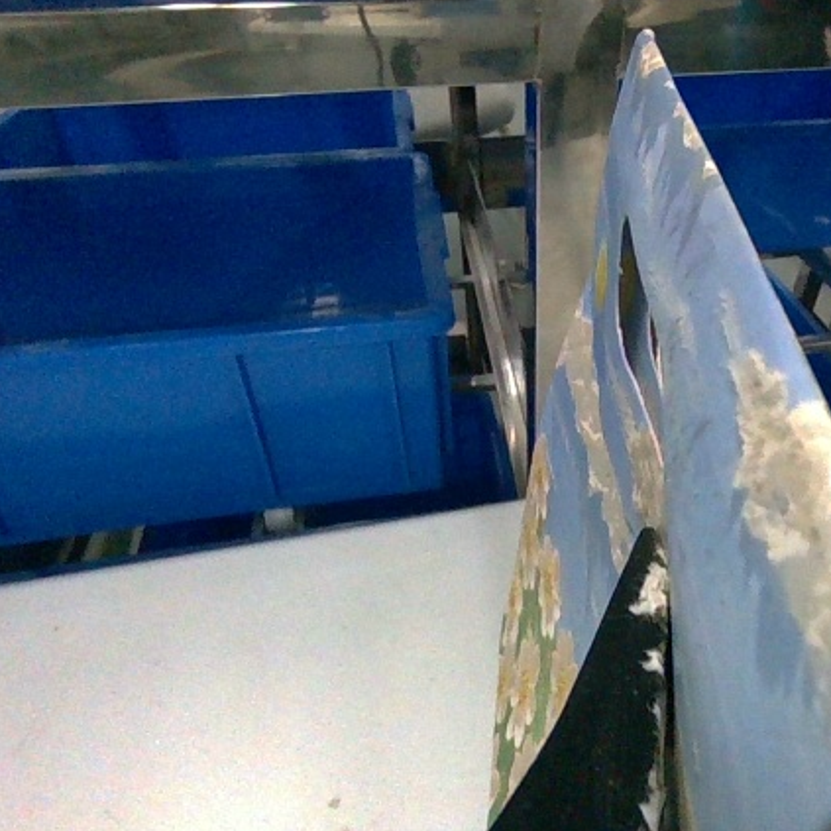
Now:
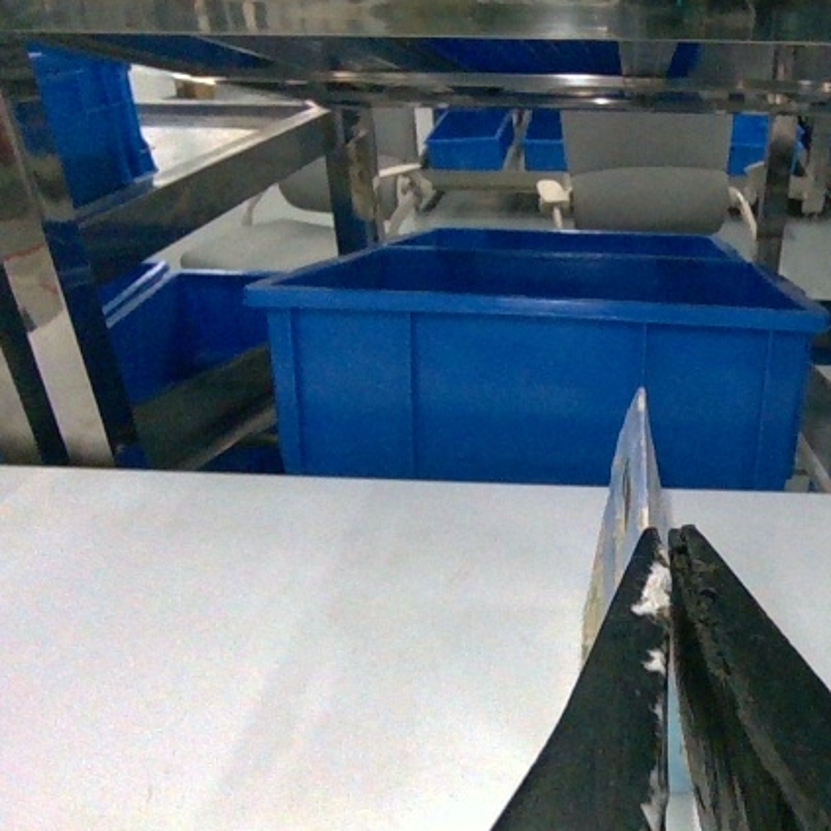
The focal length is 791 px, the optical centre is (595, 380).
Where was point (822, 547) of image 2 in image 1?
[456, 594]
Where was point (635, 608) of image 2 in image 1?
on the gripper
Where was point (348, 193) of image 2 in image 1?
out of view
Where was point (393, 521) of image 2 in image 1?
out of view
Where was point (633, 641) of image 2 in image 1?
on the gripper
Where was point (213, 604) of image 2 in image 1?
out of view
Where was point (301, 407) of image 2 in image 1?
out of view
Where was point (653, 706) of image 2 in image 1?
on the gripper
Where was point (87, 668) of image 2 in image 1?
out of view
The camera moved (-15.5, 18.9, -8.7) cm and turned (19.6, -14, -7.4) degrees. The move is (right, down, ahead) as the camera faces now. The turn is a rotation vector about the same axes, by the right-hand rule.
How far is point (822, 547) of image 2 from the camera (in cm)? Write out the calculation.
Match in image 1: (456, 594)
Lens distortion: small
With the camera's turn undone = (456, 594) rotated by (-19.6, 14, 7.4) degrees = (596, 910)
Disparity in y = 910 - 547 = 363 px
Pixels from centre = 910 - 380 = 530 px
Depth = (focal length · move down - pixels from centre · move ahead) / disparity = (791 · 18.9 - 530 · (-8.7)) / 363 = (14949.9 - (-4611)) / 363 = 19560.9 / 363 = 53.9 cm
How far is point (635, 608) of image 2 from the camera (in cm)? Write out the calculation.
Match in image 1: it moves with the camera, so can't triangulate
Depth by eye ≈ 8.3 cm
